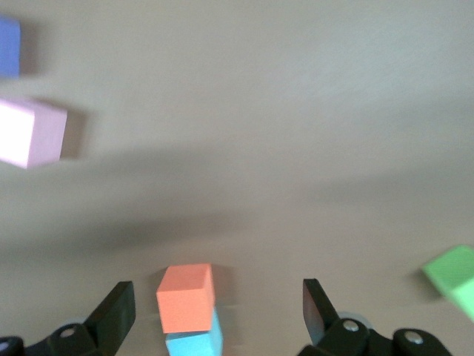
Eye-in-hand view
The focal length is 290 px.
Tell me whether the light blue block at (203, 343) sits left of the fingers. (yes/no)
yes
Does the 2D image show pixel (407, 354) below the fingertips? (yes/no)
Yes.
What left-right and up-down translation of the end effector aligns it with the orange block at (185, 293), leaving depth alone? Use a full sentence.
The horizontal and vertical correction to target the orange block at (185, 293) is 5.2 centimetres to the left and 9.8 centimetres down.
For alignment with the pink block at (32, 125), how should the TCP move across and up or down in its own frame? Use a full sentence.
In the gripper frame, pointing the fingers straight at the pink block at (32, 125) calls for a shift of 21.5 centimetres to the left and 10.1 centimetres up.
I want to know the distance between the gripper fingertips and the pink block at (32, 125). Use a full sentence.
The separation between the fingertips and the pink block at (32, 125) measures 28.8 centimetres.
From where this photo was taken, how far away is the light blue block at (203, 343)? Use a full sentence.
The distance from the camera to the light blue block at (203, 343) is 36.4 centimetres.
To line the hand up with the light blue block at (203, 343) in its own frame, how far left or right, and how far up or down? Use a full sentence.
To center the light blue block at (203, 343) on the tool axis, the gripper moves 3.3 centimetres to the left and 17.2 centimetres down.
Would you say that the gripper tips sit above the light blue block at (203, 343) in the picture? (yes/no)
Yes.
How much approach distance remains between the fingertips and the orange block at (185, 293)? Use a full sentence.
Projected onto the approach axis, the distance from the fingertips to the orange block at (185, 293) comes to 17.0 centimetres.
